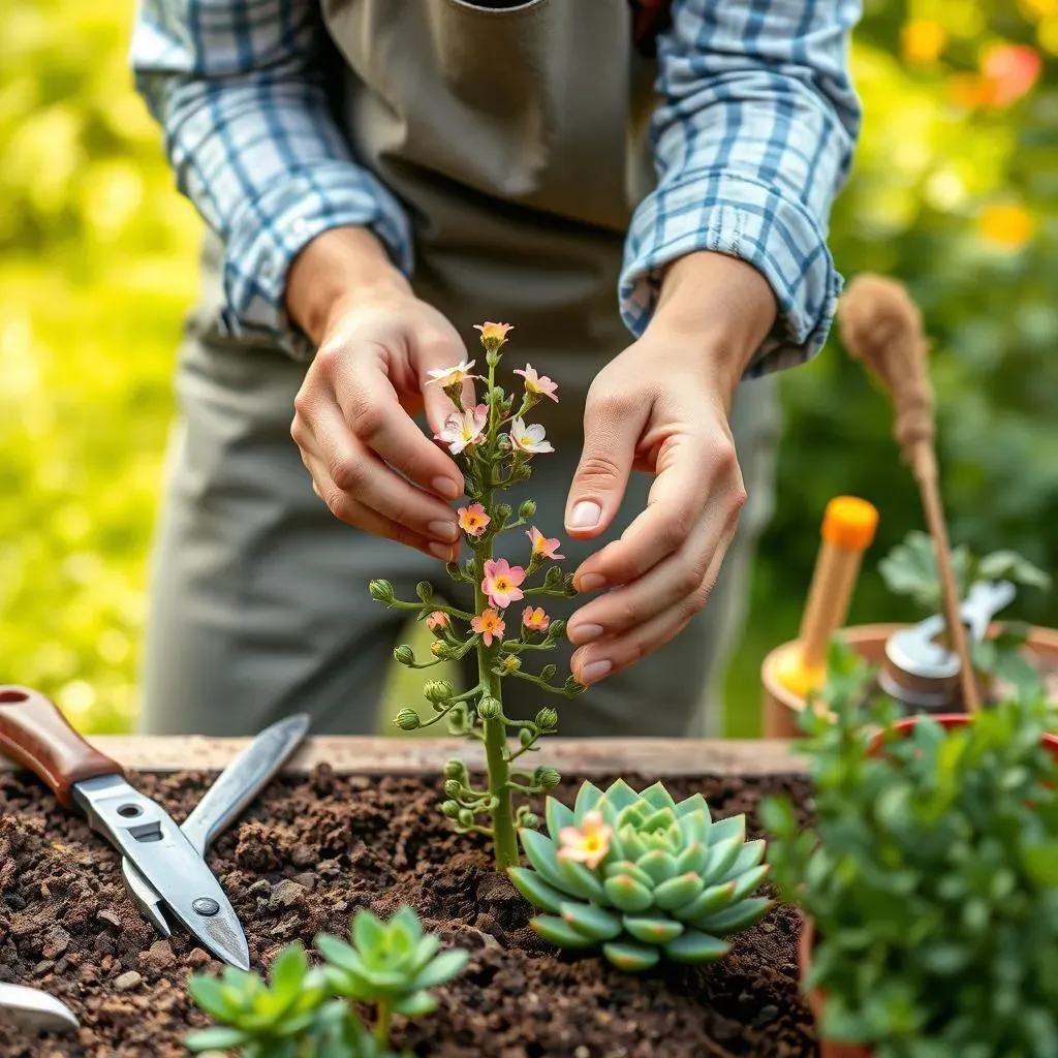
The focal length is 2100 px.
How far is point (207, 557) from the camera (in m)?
1.319
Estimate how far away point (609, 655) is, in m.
0.925
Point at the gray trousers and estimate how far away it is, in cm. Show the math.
Position in the image: (316, 569)
Endpoints: (158, 548), (740, 617)
Size in pixels = sqrt((740 - 158)^2 + (617 - 548)^2) = 586 px
Real size ≈ 36.8 cm
Depth = focal length * real size / size in pixels = 2100 * 36.8 / 586 = 131.9 cm
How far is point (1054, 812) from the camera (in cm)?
75.9
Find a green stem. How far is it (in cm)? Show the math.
Position in the image: (495, 689)
Endpoints: (491, 367), (503, 871)
Size in pixels = sqrt((503 - 491)^2 + (871 - 367)^2) = 504 px
Real size ≈ 22.9 cm
Depth = focal length * real size / size in pixels = 2100 * 22.9 / 504 = 95.4 cm
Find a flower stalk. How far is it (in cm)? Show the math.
Position in the image: (496, 603)
Endpoints: (492, 323), (496, 866)
Size in pixels = sqrt((496 - 492)^2 + (866 - 323)^2) = 543 px
Real size ≈ 23.8 cm
Depth = focal length * real size / size in pixels = 2100 * 23.8 / 543 = 92.0 cm
